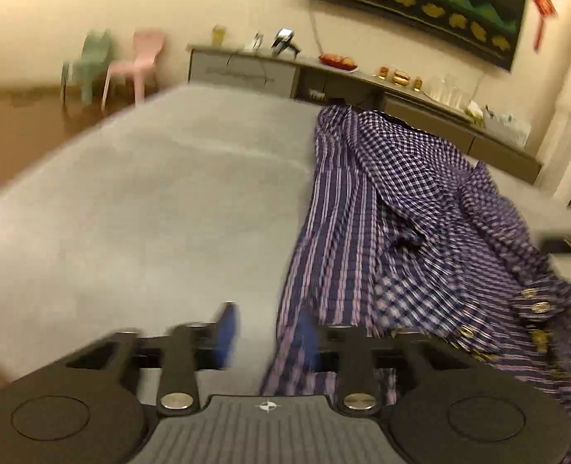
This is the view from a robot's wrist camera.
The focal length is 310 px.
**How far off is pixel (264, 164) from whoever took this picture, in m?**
Looks like 0.388 m.

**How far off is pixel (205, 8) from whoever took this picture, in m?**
Looks like 1.650 m.

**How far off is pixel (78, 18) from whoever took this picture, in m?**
Looks like 1.638 m.

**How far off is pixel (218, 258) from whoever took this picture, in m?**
Looks like 0.243 m.

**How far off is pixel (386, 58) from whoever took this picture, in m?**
Looks like 1.730 m.

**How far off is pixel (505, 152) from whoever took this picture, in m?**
Looks like 1.571 m.

